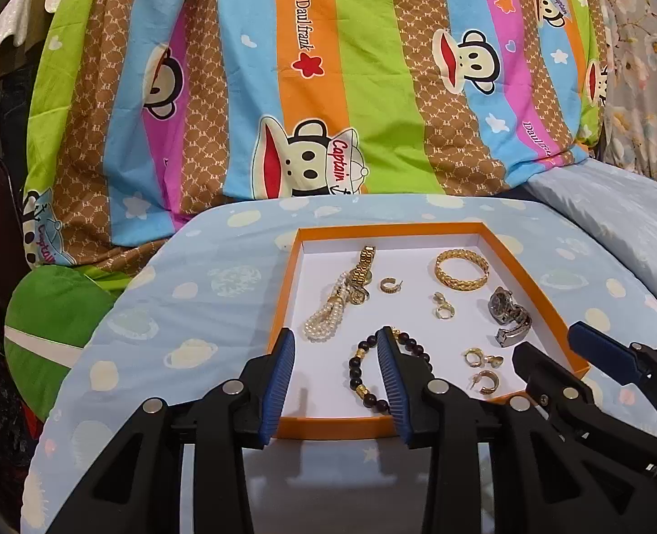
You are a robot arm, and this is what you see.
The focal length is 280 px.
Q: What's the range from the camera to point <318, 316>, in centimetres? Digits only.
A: 21.4
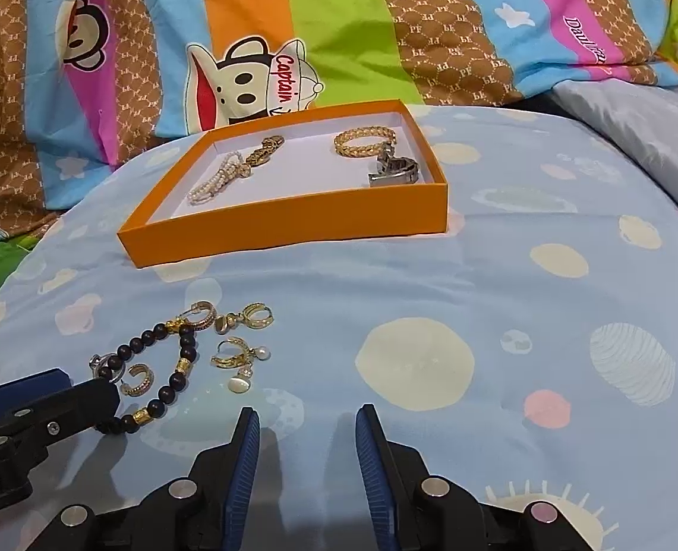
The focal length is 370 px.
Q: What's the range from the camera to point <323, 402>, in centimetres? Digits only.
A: 13.7
